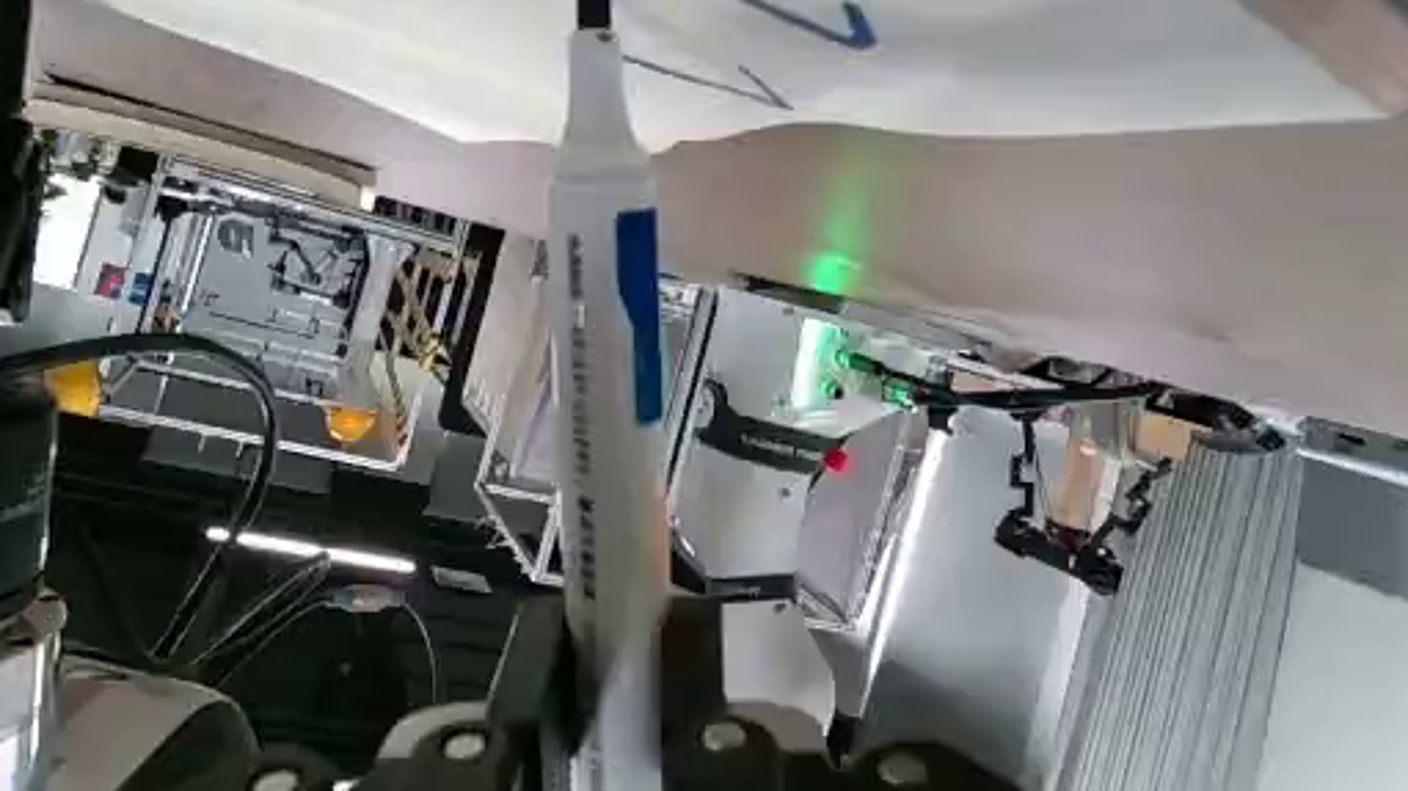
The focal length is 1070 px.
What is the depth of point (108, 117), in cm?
72.6
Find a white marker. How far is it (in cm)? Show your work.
Position in the image: (602, 194)
Edges: (561, 451), (657, 447)
Span in pixels = √((657 - 561)² + (451 - 447)²) = 96 px
Real span ≈ 1.2 cm
Depth = focal length · real span / span in pixels = 1070 · 1.2 / 96 = 13.4 cm
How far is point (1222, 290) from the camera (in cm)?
27.7
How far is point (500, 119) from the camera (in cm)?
25.7
